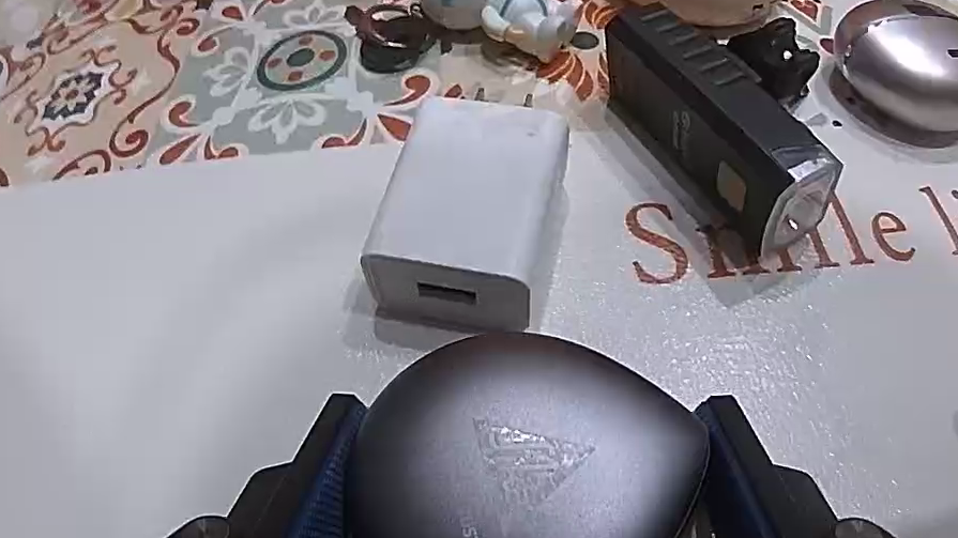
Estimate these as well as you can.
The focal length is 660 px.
Taking the white adapter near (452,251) as reference, the shiny silver oval case near (910,58) appears on the right side in the photo.
Horizontal move in the image needed to bring the shiny silver oval case near (910,58) to the grey teardrop-shaped case near (523,483): left.
Looking at the image, the white adapter is positioned relative to the shiny silver oval case near (910,58) in this vertical direction: down.
For the grey teardrop-shaped case near (523,483) versus the shiny silver oval case near (910,58) in the camera frame, the vertical direction is down.
the depth move for the grey teardrop-shaped case near (523,483) to reach the shiny silver oval case near (910,58), relative to the camera, is farther
